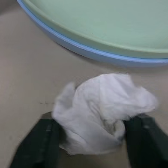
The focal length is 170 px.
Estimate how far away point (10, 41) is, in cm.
13.7
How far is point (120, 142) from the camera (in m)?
0.082
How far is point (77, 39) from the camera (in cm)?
10.5
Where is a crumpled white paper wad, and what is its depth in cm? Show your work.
Position in the image: (102, 105)
Endpoints: (61, 148), (130, 76)
Size in pixels = √((130 - 61)² + (148 - 76)²) = 100 px
Real size ≈ 5.3 cm
Depth = focal length · real size / size in pixels = 170 · 5.3 / 100 = 9.0 cm
